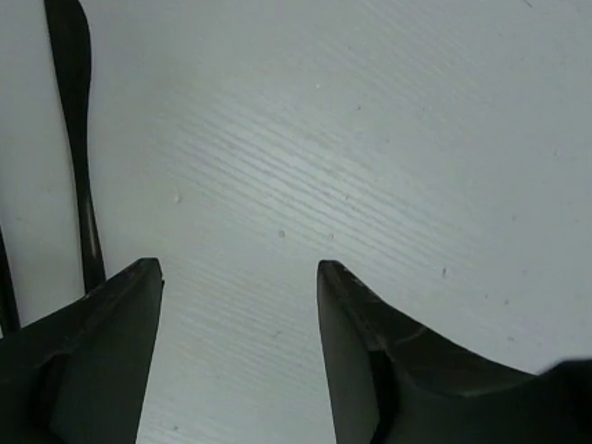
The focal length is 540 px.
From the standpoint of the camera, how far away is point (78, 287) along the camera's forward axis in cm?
21.1

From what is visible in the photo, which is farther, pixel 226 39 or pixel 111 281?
pixel 226 39

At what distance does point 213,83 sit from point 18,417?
0.604 feet

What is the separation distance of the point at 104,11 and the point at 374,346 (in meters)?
0.182

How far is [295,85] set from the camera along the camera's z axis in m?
0.238

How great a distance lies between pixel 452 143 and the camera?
0.264m

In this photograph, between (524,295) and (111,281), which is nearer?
(111,281)

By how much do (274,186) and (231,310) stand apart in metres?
0.057

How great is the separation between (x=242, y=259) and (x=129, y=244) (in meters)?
0.049

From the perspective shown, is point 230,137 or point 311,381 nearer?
point 230,137

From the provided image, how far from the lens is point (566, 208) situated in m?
0.292

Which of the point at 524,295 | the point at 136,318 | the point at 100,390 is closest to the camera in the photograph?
the point at 100,390

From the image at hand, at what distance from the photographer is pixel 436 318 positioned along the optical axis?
10.57 inches

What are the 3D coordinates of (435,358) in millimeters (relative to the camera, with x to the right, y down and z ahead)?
(20, 20, 80)

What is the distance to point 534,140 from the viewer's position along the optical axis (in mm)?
282

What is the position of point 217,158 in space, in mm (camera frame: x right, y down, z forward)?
(-33, -27, 228)

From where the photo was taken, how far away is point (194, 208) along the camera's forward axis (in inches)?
8.90

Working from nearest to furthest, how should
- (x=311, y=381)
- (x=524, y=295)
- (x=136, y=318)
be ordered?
(x=136, y=318) → (x=311, y=381) → (x=524, y=295)

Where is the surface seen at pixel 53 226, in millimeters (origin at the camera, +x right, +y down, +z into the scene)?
(-95, 2, 206)

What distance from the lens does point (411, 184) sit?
259mm

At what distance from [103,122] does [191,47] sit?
0.048 meters

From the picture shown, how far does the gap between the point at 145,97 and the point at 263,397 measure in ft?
0.461

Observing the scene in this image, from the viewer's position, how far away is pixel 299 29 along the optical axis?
23.7 centimetres
